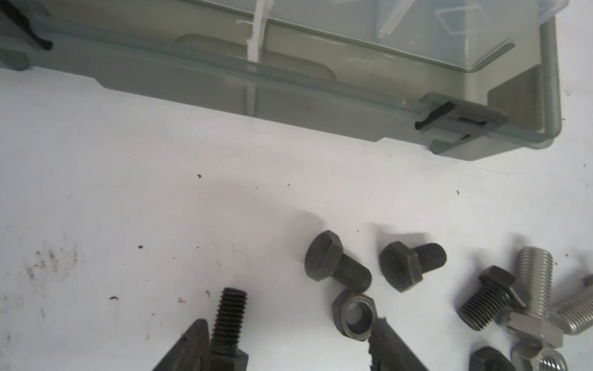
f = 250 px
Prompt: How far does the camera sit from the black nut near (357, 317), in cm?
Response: 13.8 cm, roughly.

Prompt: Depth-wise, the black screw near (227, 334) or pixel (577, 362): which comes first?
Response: The black screw near (227, 334).

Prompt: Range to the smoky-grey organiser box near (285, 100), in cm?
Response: Depth: 11.8 cm.

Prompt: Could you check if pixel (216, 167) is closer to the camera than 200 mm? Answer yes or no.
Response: yes

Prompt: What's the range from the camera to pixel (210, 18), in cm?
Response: That's 14.9 cm.

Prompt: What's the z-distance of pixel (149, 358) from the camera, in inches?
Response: Roughly 4.7 in.

